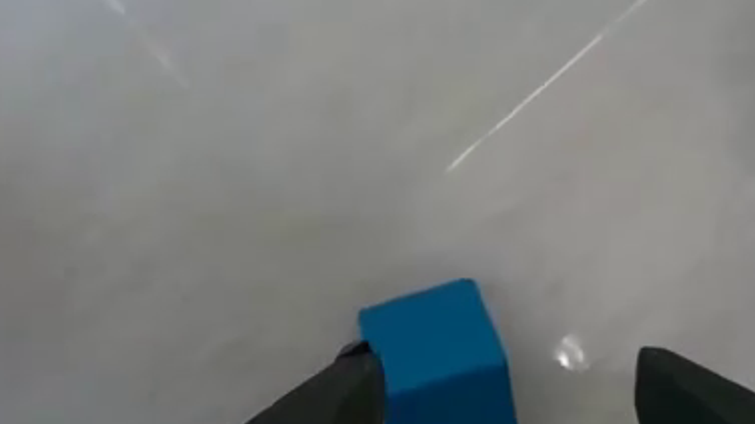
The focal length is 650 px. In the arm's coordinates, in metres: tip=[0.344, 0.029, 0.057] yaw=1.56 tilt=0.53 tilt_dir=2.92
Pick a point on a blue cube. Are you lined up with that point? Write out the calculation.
Blue cube: pixel (439, 371)
Spot straight below the gripper: (482, 372)
Gap right in the image ~ -0.009 m
Gap up in the image ~ 0.001 m
Image right, in the arm's axes = (cos(yaw), sin(yaw)) = (cos(1.56), sin(1.56)) = (0.011, 1.000)
Image up, in the arm's axes = (-sin(yaw), cos(yaw)) = (-1.000, 0.011)
Move = gap right * image right + gap up * image up = -0.009 * (0.011, 1.000) + 0.001 * (-1.000, 0.011) = (-0.001, -0.009) m
New position = tip + move = (0.344, 0.029) + (-0.001, -0.009) = (0.343, 0.020) m
Length of the move = sqrt((-0.001)**2 + (-0.009)**2) = 0.009 m
Lined up (within 0.02 m)? 0.009 < 0.02, so yes
